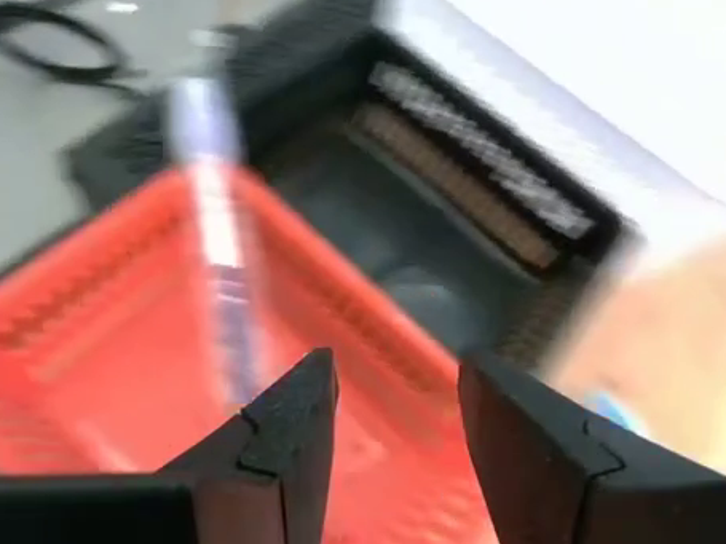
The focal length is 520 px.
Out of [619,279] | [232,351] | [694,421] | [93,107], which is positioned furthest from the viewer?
[93,107]

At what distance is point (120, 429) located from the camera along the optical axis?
18.5cm

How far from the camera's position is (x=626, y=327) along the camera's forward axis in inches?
10.36

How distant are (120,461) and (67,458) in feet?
0.064

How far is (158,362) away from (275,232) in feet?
0.236

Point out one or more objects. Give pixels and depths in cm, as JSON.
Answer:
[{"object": "blurred pale toothbrush", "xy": [217, 222], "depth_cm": 17.1}, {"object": "orange bin", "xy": [71, 350], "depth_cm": 18.2}]

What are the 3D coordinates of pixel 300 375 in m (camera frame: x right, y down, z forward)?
(-0.011, 0.018, 0.089)

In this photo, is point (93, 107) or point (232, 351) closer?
point (232, 351)

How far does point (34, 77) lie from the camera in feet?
4.033

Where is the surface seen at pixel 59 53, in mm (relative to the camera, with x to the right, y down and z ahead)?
(-747, -538, 1239)

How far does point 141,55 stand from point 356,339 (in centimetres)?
140.9

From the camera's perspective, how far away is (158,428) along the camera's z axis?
189mm

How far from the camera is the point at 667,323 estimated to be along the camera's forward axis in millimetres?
270

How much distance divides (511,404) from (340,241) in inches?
6.98

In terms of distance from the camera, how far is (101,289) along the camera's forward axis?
178 mm

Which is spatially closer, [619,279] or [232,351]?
[232,351]

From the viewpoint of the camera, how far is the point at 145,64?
132.3 cm

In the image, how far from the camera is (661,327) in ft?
0.880
